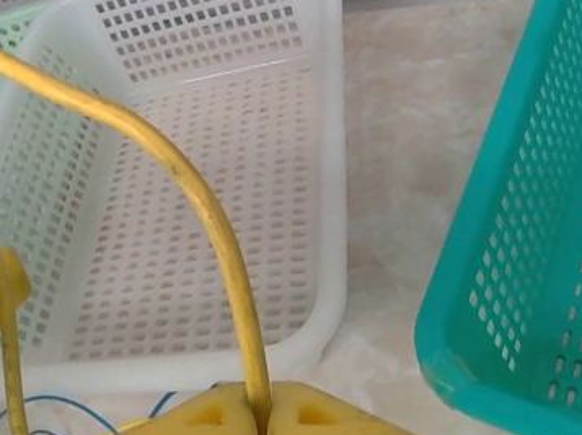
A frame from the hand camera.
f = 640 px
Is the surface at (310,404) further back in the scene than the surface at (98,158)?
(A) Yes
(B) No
B

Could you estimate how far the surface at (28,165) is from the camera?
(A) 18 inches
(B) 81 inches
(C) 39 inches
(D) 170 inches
A

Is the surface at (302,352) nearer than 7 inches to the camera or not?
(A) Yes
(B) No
B

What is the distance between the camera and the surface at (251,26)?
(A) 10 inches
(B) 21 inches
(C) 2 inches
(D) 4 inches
B

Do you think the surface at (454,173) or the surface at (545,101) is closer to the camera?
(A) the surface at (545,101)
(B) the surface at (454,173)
A

